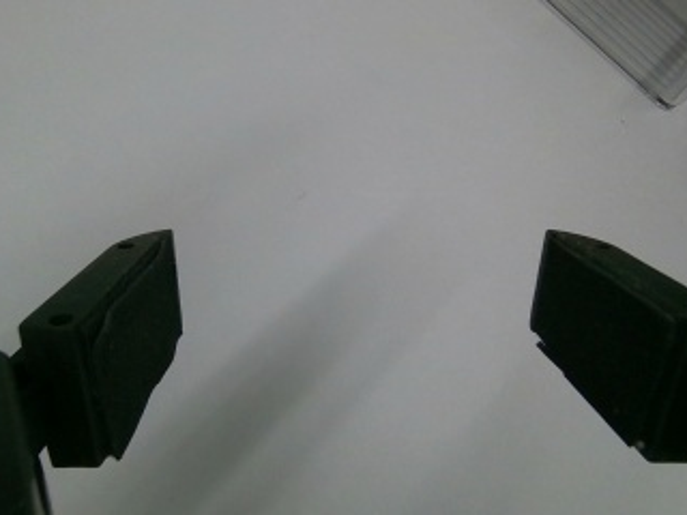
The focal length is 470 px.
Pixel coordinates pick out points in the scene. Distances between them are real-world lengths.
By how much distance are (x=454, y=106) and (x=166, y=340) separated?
0.19 meters

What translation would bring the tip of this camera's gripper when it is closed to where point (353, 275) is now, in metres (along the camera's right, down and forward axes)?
(-0.002, 0.000, 0.068)

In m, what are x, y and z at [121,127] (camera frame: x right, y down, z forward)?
(-0.085, -0.050, 0.176)

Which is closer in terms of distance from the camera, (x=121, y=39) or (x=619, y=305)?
(x=619, y=305)

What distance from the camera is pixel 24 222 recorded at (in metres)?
0.15

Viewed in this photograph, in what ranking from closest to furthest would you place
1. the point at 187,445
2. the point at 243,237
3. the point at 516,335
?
the point at 187,445 → the point at 243,237 → the point at 516,335

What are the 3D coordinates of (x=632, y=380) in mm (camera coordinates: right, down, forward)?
(48, 20, 78)

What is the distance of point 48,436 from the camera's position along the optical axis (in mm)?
68

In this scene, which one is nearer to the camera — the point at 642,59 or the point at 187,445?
the point at 187,445

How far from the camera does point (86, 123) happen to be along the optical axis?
6.77 inches

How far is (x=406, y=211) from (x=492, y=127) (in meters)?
0.08

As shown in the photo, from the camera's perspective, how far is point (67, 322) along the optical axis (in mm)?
66

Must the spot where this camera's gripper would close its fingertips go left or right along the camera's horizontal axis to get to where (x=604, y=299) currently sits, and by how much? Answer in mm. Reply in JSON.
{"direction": "right", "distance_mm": 40}

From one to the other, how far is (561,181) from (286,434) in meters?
0.18

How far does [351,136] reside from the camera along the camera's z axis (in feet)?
0.68

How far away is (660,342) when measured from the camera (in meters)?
0.07

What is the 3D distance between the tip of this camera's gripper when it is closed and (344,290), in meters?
0.07

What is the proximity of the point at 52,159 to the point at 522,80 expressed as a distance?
0.23 m

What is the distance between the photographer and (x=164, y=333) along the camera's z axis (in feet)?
0.30

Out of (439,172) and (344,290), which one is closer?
(344,290)

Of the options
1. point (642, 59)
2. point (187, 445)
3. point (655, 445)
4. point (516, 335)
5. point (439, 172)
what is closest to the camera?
point (655, 445)

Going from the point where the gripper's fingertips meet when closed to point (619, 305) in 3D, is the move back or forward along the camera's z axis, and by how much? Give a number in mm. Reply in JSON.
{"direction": "back", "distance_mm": 33}

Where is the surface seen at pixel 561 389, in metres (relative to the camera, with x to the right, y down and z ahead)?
(0.088, 0.054, 0.192)

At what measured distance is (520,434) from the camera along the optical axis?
178 mm

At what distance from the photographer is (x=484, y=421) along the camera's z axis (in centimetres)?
17.6

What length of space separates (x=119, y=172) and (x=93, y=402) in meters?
0.12
